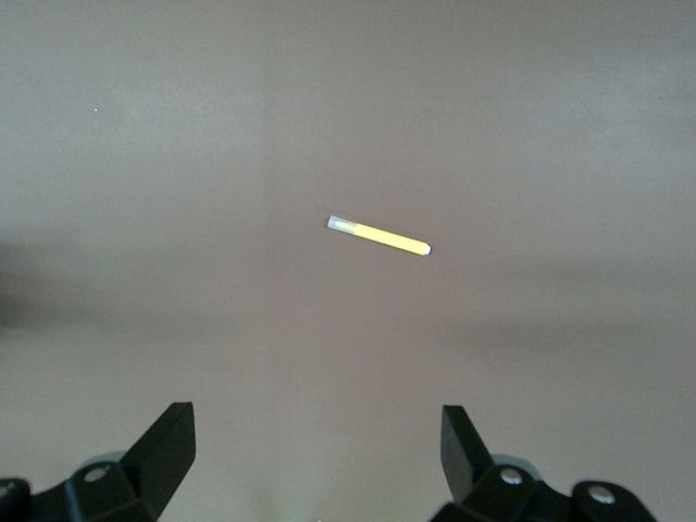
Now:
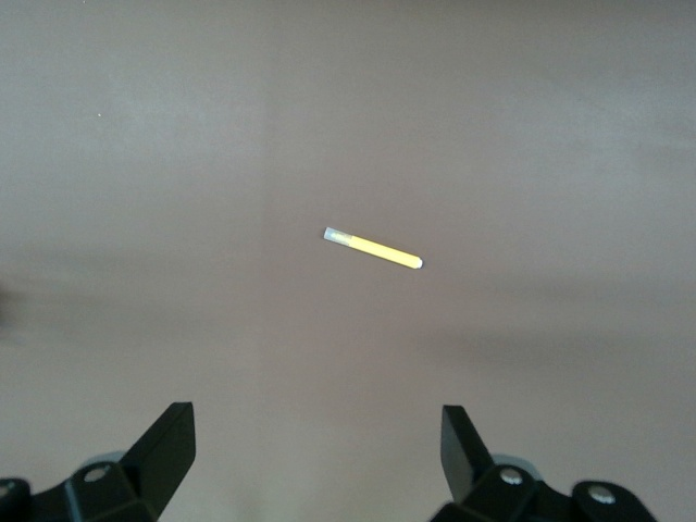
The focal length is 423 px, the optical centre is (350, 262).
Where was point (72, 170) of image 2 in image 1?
[71, 167]
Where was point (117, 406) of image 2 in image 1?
[128, 403]
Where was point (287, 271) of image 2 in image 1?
[292, 262]
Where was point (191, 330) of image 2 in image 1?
[198, 325]
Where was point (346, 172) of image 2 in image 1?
[348, 158]
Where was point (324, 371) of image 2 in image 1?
[333, 363]
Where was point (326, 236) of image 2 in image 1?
[330, 225]
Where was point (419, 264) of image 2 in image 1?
[426, 251]
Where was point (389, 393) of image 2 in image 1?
[401, 383]
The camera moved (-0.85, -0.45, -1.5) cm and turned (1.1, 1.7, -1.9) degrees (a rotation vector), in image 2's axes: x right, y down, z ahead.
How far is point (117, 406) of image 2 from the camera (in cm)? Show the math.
In image 1: (128, 403)
Lens distortion: small
Without the rotation = (128, 403) rotated by (-1.1, -1.7, 1.9) degrees = (105, 407)
Parallax in x = 105 - 117 = -12 px
Pixels from centre = 105 - 350 = -245 px
Depth = (focal length × move right - pixels from centre × move ahead) / parallax = (423 × (-0.85) - (-245) × (-1.5)) / (-12) = (-359.55 - 367.5) / (-12) = -727.05 / (-12) = 60.6 cm
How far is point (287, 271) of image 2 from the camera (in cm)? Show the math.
In image 1: (292, 262)
Lens distortion: small
Without the rotation = (292, 262) rotated by (-1.1, -1.7, 1.9) degrees = (279, 268)
Parallax in x = 279 - 287 = -8 px, too small to triangulate
Depth by eye ≈ 56.3 cm
